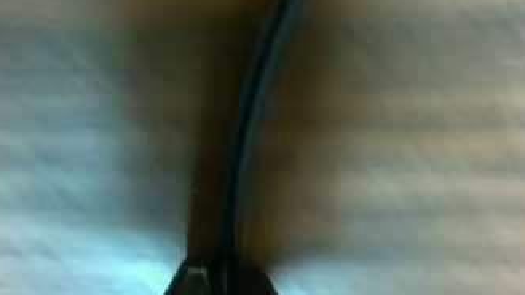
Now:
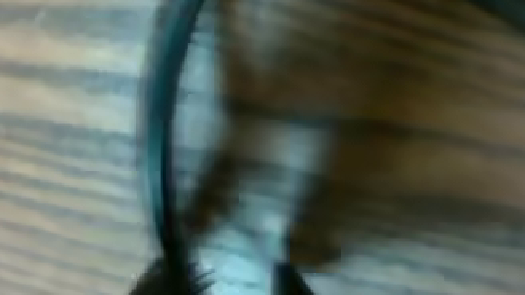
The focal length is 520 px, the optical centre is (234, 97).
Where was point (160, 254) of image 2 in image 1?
on the gripper
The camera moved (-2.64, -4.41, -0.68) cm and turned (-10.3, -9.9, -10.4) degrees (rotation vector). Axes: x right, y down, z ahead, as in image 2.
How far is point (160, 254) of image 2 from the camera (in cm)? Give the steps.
Same point in image 1: it moves with the camera, so can't triangulate
Depth by eye ≈ 10.6 cm
